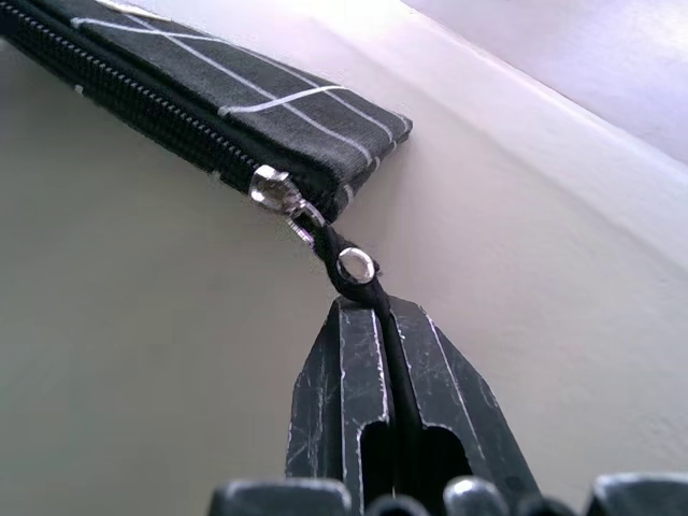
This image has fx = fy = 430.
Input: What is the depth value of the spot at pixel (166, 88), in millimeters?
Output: around 95 millimeters
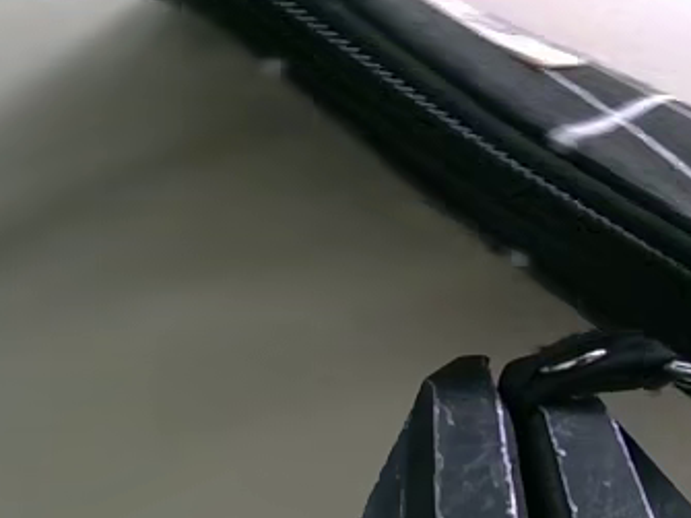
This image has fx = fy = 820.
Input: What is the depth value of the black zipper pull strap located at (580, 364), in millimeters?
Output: around 80 millimeters
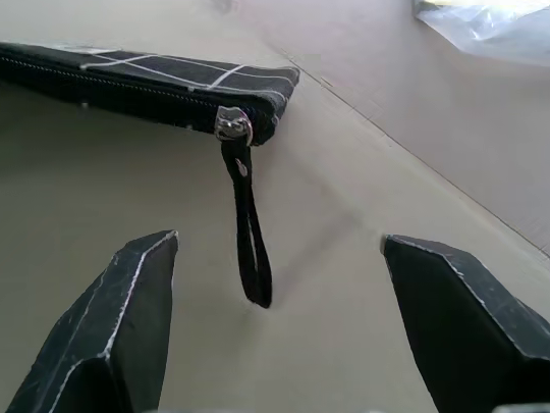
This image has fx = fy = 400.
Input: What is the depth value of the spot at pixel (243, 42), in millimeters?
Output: around 253 millimeters
